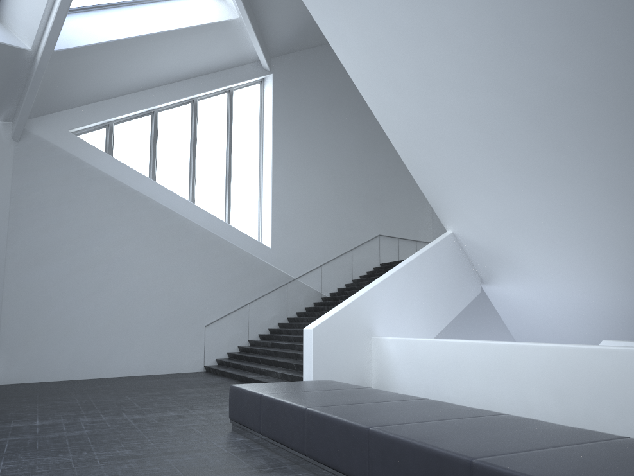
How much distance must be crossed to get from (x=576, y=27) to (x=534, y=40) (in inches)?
27.6

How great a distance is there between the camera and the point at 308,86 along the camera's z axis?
20021 millimetres

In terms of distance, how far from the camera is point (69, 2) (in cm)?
1109

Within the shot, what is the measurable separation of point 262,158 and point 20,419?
1223 centimetres

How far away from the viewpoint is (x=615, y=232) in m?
10.0

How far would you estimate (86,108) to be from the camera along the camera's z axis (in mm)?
14583

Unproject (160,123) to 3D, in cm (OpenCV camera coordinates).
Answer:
(-459, -334, 1664)

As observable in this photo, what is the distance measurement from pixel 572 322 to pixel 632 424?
8118mm

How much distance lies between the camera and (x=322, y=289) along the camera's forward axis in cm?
1942

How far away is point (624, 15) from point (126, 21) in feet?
37.0

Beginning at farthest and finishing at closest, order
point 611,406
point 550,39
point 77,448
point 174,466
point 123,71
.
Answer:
point 123,71 > point 550,39 > point 611,406 > point 77,448 > point 174,466

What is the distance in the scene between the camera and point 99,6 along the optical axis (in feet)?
44.8

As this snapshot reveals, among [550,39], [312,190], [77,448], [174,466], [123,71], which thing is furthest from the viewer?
[312,190]

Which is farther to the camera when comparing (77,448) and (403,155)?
(403,155)

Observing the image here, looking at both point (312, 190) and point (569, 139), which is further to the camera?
point (312, 190)

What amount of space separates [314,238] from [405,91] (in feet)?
29.4

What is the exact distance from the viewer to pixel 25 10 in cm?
1146

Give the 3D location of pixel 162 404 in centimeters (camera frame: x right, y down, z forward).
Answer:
(-262, 281, 961)

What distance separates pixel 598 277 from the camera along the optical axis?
11.5 meters

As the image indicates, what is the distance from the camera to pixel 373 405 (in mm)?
5579

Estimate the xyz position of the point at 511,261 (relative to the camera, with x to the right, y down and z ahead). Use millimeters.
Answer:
(4709, 574, 13760)

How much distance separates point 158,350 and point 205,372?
1.41 meters

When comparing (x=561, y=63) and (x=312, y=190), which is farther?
(x=312, y=190)
